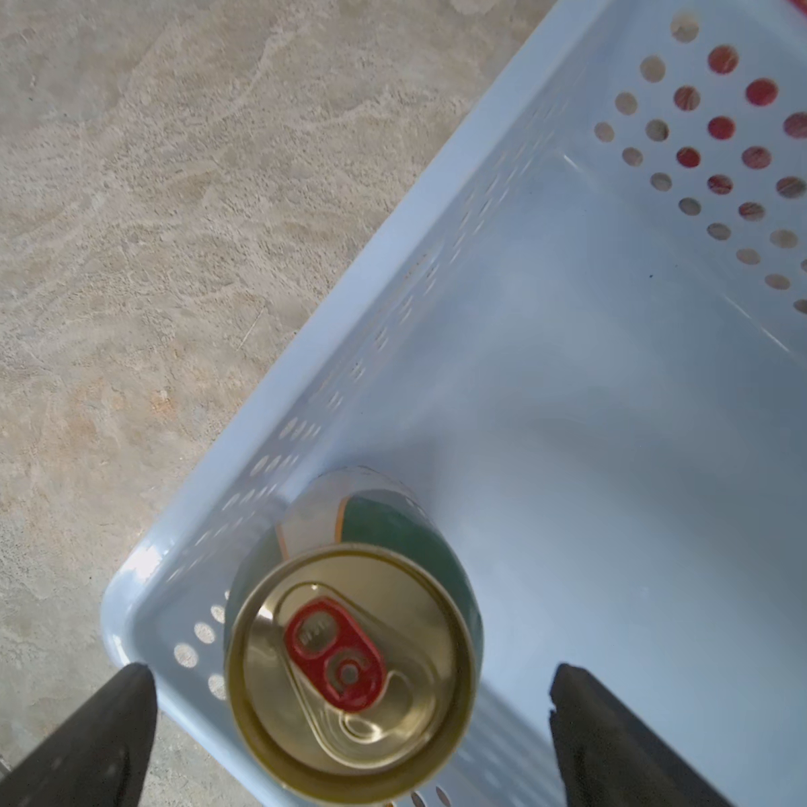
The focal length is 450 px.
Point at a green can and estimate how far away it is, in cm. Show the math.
Location: (355, 629)
Opposite edges: (226, 634), (481, 638)
Apparent span = sqrt((481 - 226)**2 + (638 - 634)**2) = 255 px
Actual span ~ 5.7 cm
Depth = focal length * actual span / apparent span = 450 * 5.7 / 255 = 10.1 cm
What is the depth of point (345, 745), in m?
0.102
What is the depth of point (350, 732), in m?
0.101
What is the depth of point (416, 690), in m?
0.100
